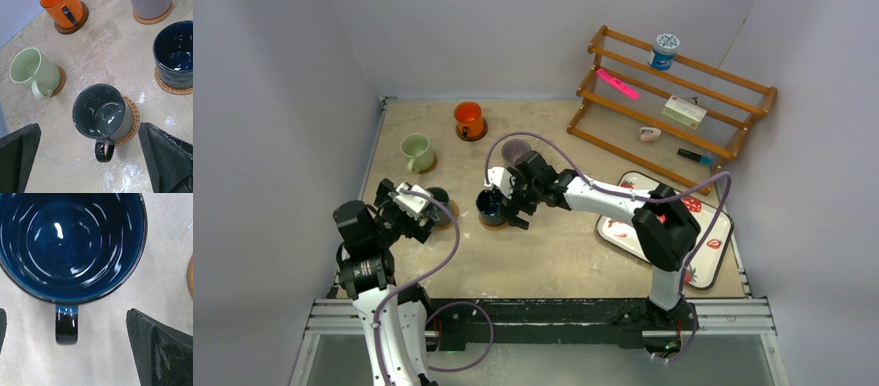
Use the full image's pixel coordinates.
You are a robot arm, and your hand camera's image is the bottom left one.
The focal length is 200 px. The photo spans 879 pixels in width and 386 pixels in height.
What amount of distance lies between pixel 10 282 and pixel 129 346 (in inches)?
5.73

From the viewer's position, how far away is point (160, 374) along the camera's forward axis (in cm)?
10.1

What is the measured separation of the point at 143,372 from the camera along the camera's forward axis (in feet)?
0.401

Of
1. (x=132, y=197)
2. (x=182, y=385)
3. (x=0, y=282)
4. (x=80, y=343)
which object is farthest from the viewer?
(x=80, y=343)

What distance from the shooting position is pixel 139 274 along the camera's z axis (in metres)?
0.222

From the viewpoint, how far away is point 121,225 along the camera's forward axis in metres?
0.136

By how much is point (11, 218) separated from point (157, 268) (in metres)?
0.157

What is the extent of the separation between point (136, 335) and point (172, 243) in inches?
5.15

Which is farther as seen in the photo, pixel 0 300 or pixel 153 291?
pixel 153 291

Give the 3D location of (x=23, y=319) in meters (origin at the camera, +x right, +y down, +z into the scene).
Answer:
(-0.076, 0.031, 0.204)

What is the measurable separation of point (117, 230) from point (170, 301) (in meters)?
0.125

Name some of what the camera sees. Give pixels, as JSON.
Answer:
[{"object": "dark blue cup", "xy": [67, 232]}]

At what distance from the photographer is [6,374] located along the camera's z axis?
0.208 m

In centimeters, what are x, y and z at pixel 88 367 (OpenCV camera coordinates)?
(-0.9, 8.5, 22.5)

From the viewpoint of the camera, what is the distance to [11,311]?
0.201m

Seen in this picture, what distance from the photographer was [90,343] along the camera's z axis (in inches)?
8.72

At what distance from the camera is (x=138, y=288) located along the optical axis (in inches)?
8.82

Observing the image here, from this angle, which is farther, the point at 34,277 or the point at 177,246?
the point at 177,246
